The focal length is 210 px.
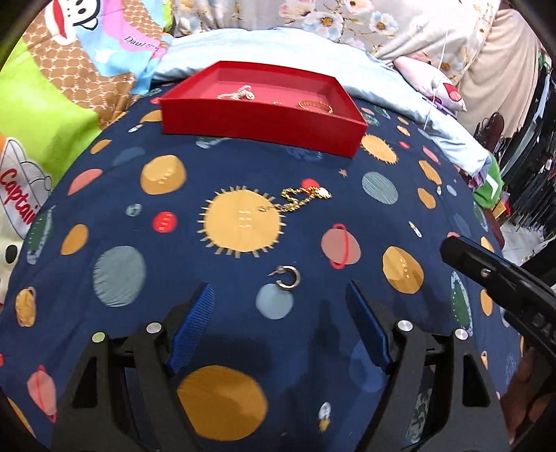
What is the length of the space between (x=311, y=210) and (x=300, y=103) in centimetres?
23.4

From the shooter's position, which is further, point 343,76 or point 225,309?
point 343,76

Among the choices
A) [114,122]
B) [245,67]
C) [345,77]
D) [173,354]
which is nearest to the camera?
[173,354]

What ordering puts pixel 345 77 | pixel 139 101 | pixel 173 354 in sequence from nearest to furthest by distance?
pixel 173 354 < pixel 139 101 < pixel 345 77

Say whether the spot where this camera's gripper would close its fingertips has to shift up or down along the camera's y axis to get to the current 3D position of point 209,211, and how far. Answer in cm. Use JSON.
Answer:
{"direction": "up", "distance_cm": 4.6}

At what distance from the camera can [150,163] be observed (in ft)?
0.618

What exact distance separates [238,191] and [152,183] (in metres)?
0.086

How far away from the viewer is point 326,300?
0.141 m

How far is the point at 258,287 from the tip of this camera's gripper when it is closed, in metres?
0.017

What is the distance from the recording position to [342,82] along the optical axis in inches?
15.30

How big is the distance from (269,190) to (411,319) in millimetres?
169

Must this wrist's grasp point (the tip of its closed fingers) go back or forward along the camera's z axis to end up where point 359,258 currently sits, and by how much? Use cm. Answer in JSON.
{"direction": "forward", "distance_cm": 3.5}

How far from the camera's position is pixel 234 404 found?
91mm

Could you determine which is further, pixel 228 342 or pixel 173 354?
pixel 228 342

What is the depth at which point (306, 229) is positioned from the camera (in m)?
0.175

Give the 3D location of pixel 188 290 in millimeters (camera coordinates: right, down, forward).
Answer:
(-60, 43, 129)

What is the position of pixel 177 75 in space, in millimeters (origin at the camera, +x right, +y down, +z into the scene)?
(-213, -319, 333)

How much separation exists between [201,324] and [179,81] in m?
0.485

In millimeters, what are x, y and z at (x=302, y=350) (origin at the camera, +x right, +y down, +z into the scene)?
(16, 79, 118)

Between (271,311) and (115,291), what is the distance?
113mm

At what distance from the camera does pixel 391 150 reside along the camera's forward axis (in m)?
0.289

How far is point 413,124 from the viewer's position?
433 mm

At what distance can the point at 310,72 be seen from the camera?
13.55 inches

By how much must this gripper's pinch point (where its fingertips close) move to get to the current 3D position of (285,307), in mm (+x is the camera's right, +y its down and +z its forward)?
(5, 19, 4)

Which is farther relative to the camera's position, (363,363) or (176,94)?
(176,94)

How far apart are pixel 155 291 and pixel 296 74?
43.1cm

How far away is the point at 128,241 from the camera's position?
138mm
